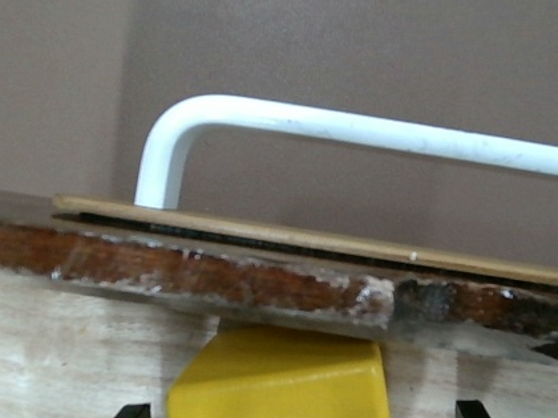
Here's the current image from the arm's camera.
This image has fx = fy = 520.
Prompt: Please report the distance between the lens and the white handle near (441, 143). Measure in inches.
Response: 4.8 inches

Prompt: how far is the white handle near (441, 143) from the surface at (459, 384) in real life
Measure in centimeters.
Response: 7.9 centimeters

